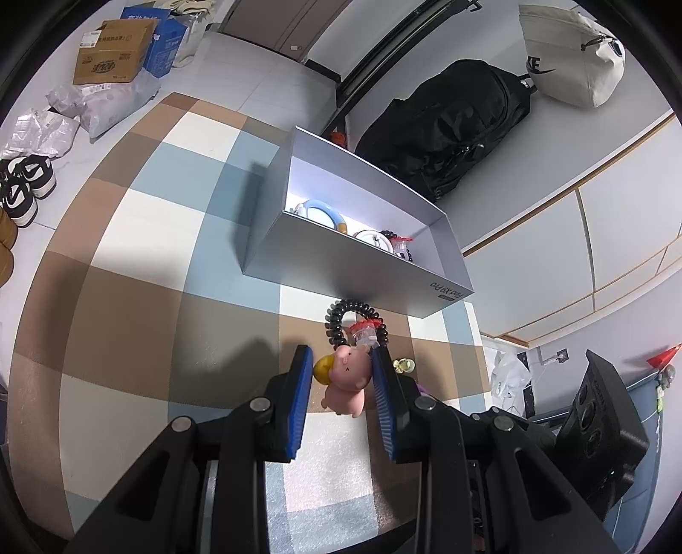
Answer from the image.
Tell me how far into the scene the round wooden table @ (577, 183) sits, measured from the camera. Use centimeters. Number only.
Not in the image

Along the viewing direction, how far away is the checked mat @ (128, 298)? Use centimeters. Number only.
10.9

